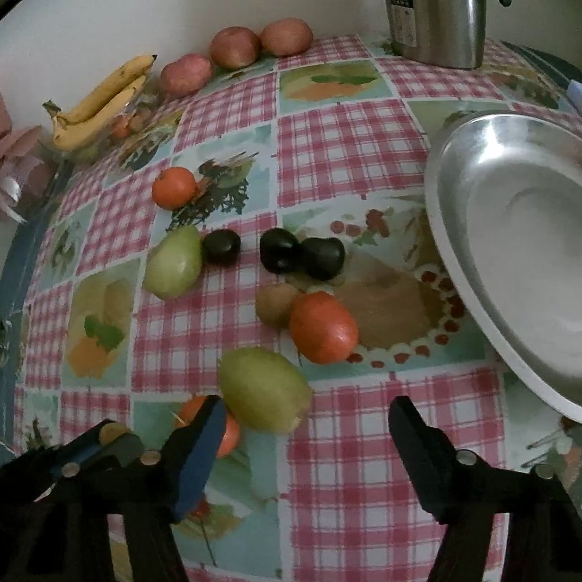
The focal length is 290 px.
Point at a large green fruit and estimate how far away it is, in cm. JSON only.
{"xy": [263, 387], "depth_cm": 13.0}
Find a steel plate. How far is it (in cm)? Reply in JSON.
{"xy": [518, 244], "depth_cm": 14.8}
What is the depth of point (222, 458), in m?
0.158
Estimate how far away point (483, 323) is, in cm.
11.4
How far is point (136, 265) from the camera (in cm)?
22.2
